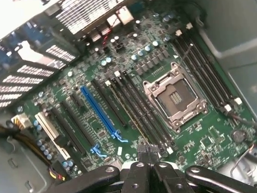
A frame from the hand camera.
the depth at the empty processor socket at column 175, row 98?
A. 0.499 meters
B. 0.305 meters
B

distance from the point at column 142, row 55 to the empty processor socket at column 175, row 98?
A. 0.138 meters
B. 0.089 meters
B

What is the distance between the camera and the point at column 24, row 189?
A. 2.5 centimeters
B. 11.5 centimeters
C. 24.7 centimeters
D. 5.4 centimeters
C

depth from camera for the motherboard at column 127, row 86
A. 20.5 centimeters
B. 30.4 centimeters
B

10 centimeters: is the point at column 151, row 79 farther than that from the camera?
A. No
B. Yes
B

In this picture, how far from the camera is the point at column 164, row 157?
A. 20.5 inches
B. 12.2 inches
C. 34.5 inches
B

